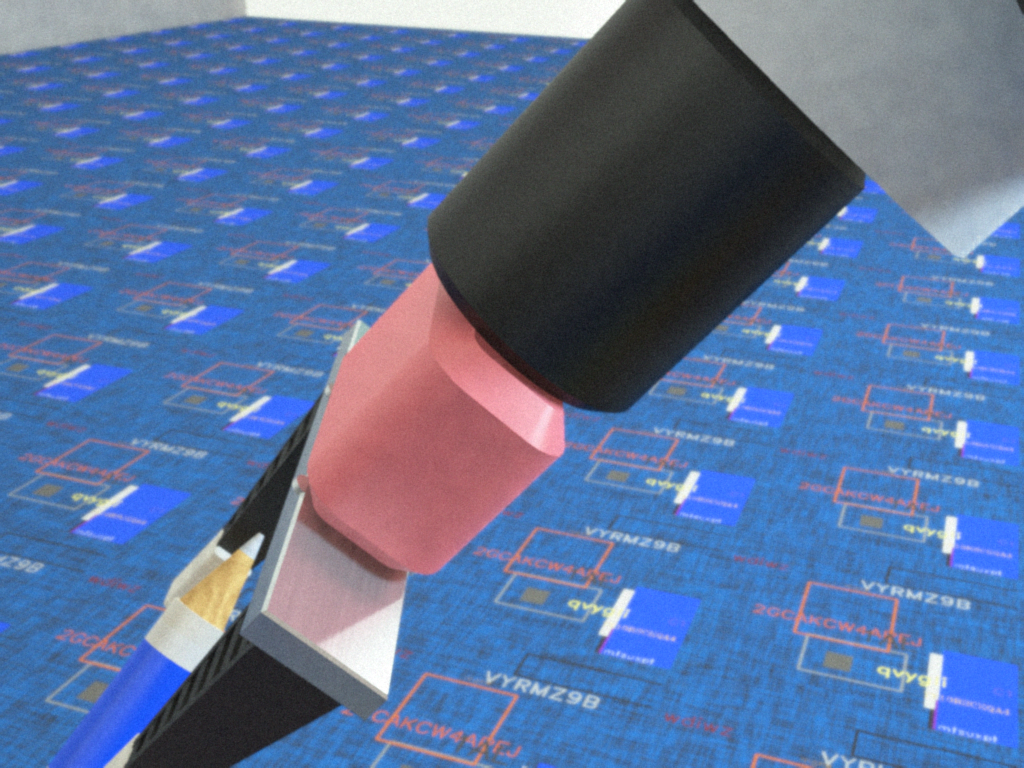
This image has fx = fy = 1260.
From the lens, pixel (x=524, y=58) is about 3.956 m away.
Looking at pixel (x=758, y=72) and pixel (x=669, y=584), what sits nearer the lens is pixel (x=758, y=72).
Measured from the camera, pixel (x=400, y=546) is 0.196 m away.
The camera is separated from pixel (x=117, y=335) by 1.508 m.
